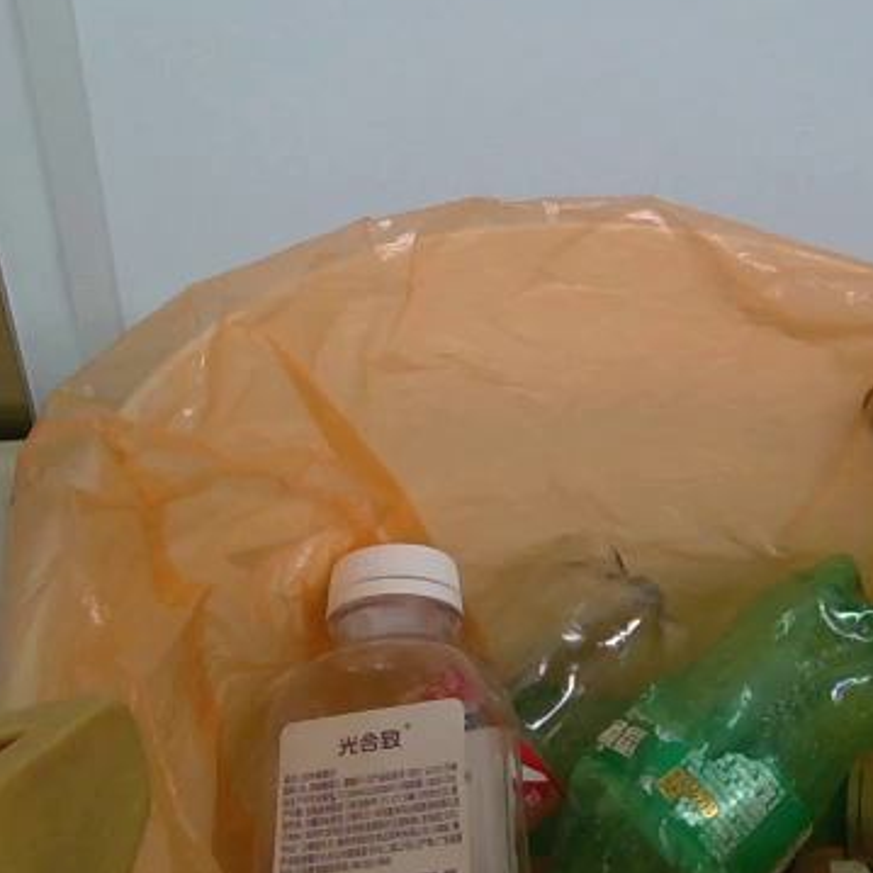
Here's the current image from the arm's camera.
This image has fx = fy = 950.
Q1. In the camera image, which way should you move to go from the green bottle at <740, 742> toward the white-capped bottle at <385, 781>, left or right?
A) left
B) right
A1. A

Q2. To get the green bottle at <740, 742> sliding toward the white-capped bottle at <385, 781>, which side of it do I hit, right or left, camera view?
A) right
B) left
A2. A

